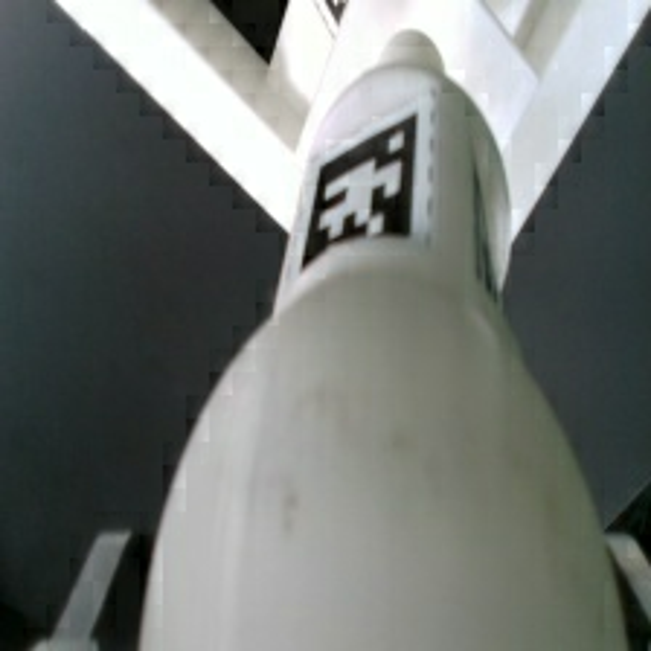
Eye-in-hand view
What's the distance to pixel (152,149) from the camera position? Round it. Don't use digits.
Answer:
twenty-three centimetres
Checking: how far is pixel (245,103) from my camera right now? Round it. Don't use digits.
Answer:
nineteen centimetres
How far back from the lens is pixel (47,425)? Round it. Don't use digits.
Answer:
thirty centimetres
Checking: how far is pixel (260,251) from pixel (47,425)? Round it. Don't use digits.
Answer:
seventeen centimetres
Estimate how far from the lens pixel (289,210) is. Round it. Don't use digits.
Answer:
twenty centimetres
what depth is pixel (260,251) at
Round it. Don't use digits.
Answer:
twenty-four centimetres
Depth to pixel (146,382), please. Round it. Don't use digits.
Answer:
twenty-eight centimetres
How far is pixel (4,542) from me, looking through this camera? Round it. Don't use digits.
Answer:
thirty-five centimetres
